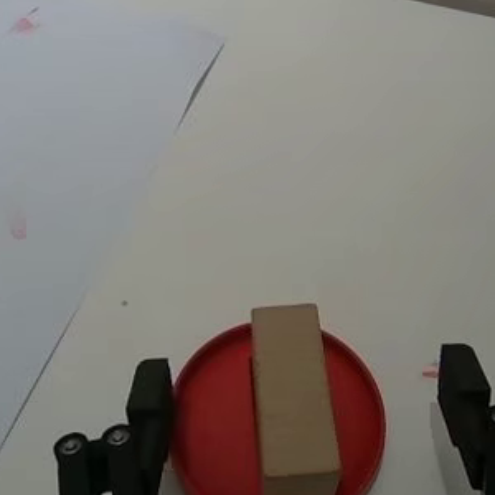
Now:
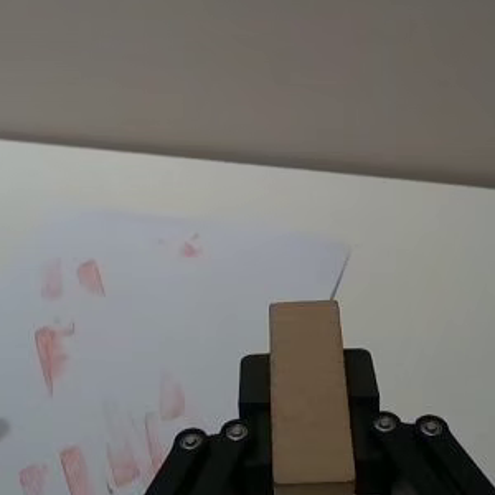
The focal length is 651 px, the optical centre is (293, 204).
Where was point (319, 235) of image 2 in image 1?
[189, 25]
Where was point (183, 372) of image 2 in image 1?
[1, 159]
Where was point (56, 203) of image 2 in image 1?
out of view
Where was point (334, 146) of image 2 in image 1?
out of view
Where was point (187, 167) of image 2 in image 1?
out of view
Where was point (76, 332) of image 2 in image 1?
out of view
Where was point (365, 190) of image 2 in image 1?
out of view
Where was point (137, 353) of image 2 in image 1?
out of view
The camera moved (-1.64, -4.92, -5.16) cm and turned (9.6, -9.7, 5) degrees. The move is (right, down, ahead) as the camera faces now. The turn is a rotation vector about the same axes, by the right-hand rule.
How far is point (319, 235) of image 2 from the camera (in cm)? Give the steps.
Same point in image 1: (189, 25)
Lens distortion: small
Without the rotation = (189, 25) rotated by (-9.6, 9.7, -5) degrees = (292, 144)
Shift in y = 144 - 235 = -91 px
Pixels from centre = 144 - 204 = -60 px
Depth = (focal length * move down - pixels from centre * move ahead) / shift = (651 * (-4.92) - (-60) * (-5.16)) / (-91) = (-3202.92 - 309.6) / (-91) = -3512.52 / (-91) = 38.6 cm
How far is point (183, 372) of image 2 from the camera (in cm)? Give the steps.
Same point in image 1: (1, 159)
Lens distortion: small
Without the rotation = (1, 159) rotated by (-9.6, 9.7, -5) degrees = (126, 288)
Shift in y = 288 - 372 = -84 px
Pixels from centre = 288 - 204 = 84 px
Depth = (focal length * move down - pixels from centre * move ahead) / shift = (651 * (-4.92) - 84 * (-5.16)) / (-84) = (-3202.92 - (-433.44)) / (-84) = -2769.48 / (-84) = 33.0 cm
